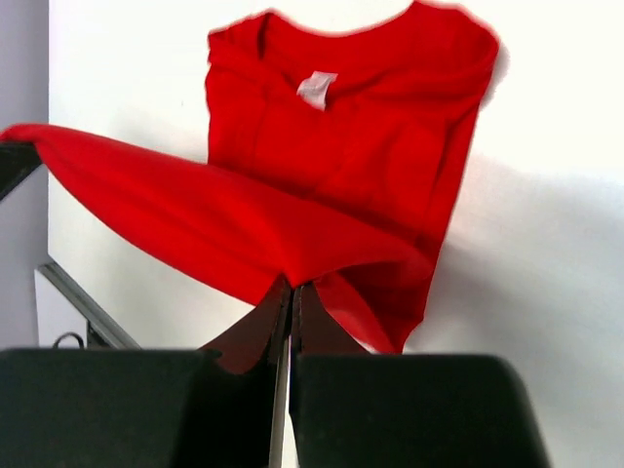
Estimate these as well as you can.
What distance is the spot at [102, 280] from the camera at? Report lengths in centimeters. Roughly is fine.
57 centimeters

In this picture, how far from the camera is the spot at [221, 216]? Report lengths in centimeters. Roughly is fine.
17 centimeters

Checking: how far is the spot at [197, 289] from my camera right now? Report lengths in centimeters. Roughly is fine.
43 centimeters

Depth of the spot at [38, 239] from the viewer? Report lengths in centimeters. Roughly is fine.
69 centimeters

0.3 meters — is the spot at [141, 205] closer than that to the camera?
Yes

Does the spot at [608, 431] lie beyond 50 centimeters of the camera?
No

